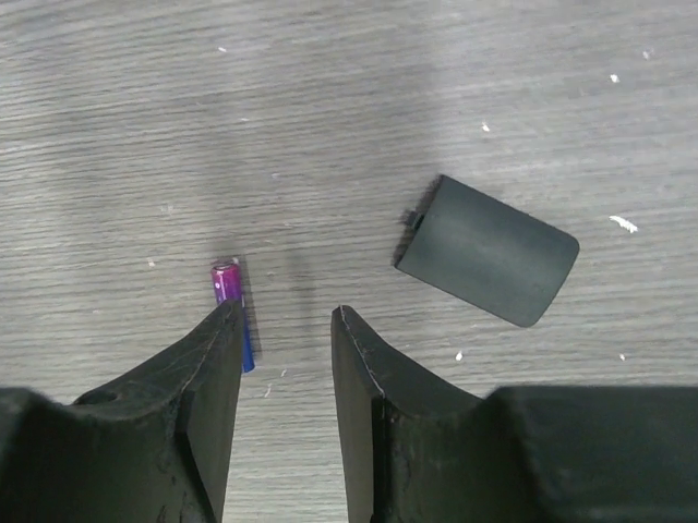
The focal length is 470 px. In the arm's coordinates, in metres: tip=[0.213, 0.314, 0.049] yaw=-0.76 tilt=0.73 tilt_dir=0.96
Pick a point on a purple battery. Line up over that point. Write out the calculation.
Purple battery: pixel (227, 281)
Going straight down, the gripper lands at: (300, 292)
Gap right in the image ≈ -0.027 m
Gap up in the image ≈ 0.004 m
Image right, in the arm's axes = (cos(yaw), sin(yaw)) = (cos(-0.76), sin(-0.76)) = (0.725, -0.689)
Image up, in the arm's axes = (-sin(yaw), cos(yaw)) = (0.689, 0.725)
Move = gap right × image right + gap up × image up = -0.027 × (0.725, -0.689) + 0.004 × (0.689, 0.725) = (-0.017, 0.022) m
New position = tip + move = (0.213, 0.314) + (-0.017, 0.022) = (0.196, 0.336) m
Distance to move = √((-0.017)² + 0.022²) = 0.028 m
Lined up before moving (within 0.02 m)? 0.028 ≥ 0.02, so no
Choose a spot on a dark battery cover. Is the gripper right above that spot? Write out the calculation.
Dark battery cover: pixel (485, 251)
Going straight down, the gripper lands at: (300, 292)
Gap right in the image ≈ 0.067 m
Gap up in the image ≈ 0.018 m
Image right, in the arm's axes = (cos(yaw), sin(yaw)) = (cos(-0.76), sin(-0.76)) = (0.725, -0.689)
Image up, in the arm's axes = (-sin(yaw), cos(yaw)) = (0.689, 0.725)
Move = gap right × image right + gap up × image up = 0.067 × (0.725, -0.689) + 0.018 × (0.689, 0.725) = (0.061, -0.033) m
New position = tip + move = (0.213, 0.314) + (0.061, -0.033) = (0.274, 0.281) m
Distance to move = √(0.061² + (-0.033)²) = 0.069 m
Lined up (within 0.02 m)? 0.069 ≥ 0.02, so no
